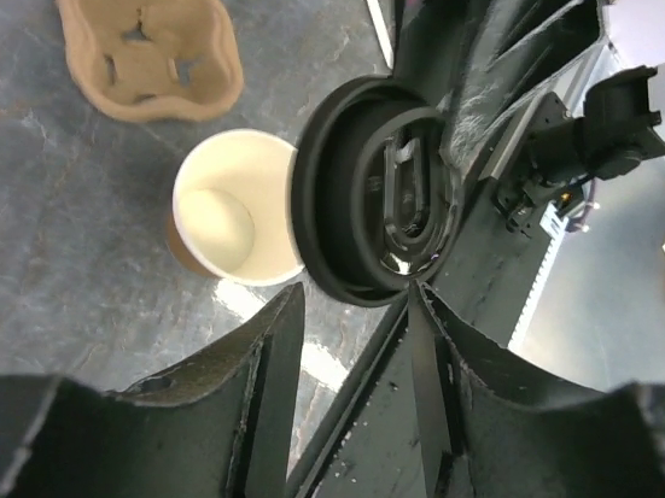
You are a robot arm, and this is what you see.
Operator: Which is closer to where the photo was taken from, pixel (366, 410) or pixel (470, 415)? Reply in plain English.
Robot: Pixel (470, 415), by the look of it.
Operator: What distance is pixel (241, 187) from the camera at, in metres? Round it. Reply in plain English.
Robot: 0.33 m, roughly.
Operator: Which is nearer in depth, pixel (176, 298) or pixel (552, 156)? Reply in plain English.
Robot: Looks like pixel (176, 298).
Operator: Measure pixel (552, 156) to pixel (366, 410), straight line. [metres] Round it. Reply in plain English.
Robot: About 0.33 m, straight-line.
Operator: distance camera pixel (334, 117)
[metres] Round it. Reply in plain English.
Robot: The camera is 0.16 m from pixel (334, 117).
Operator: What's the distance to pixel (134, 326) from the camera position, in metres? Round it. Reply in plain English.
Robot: I'd estimate 0.31 m.
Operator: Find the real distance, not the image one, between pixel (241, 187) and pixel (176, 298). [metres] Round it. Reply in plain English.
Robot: Approximately 0.09 m.
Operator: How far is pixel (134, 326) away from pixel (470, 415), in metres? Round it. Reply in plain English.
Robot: Looks like 0.29 m.
